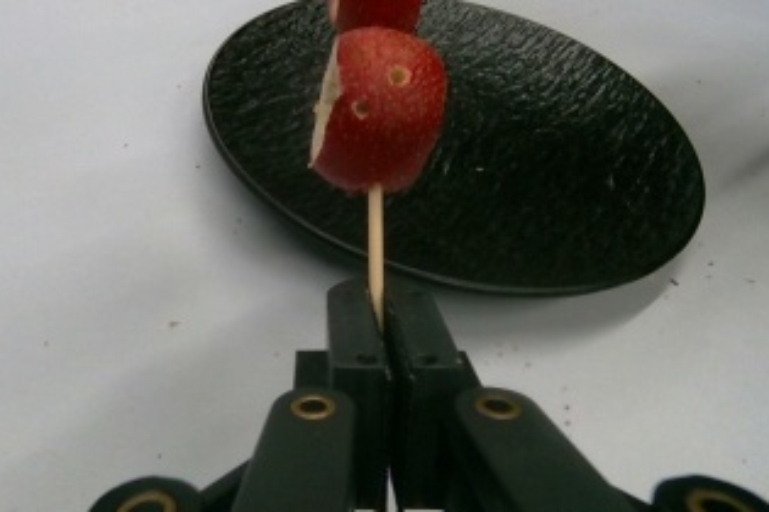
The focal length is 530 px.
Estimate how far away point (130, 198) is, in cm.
19.8
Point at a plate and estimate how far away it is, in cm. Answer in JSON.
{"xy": [550, 208], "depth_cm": 20.5}
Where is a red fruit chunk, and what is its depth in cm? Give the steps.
Location: (382, 96)
Edge pixels: (359, 191), (399, 32)
Span in the image = √((399 - 359)² + (191 - 32)²) = 164 px
Real span ≈ 3.1 cm
Depth = focal length · real span / span in the image = 530 · 3.1 / 164 = 10.0 cm
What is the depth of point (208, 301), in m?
0.173
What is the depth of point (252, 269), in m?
0.183
